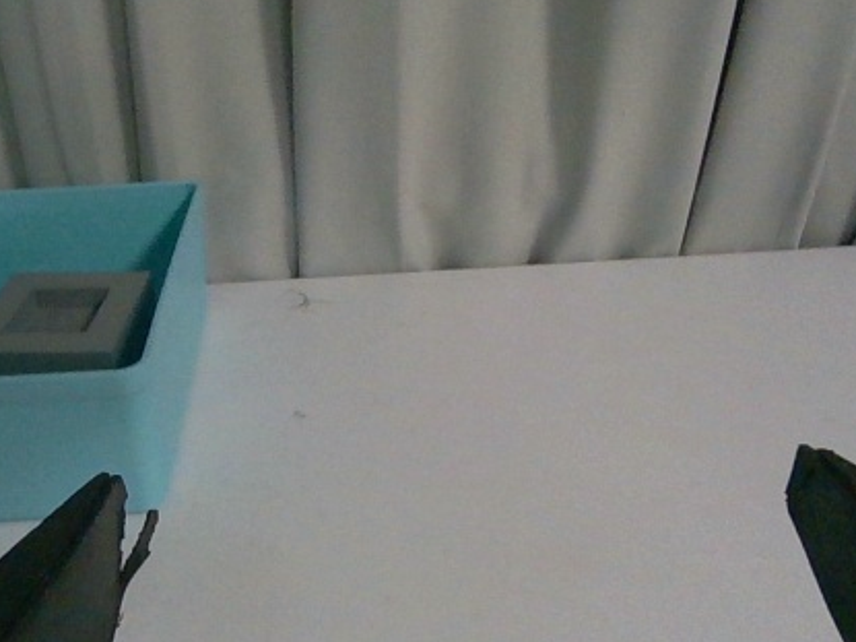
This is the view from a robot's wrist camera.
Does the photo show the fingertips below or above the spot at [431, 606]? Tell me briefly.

The fingertips appear above the spot at [431, 606] in the photo.

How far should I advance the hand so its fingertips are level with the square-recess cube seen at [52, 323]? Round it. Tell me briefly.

Around 33 centimetres to go.

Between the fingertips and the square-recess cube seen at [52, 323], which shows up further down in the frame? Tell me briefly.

The fingertips are further down in the frame.

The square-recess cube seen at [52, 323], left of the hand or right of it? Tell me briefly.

Left, that's it.

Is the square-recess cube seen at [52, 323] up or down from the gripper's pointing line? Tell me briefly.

The gripper should go down.

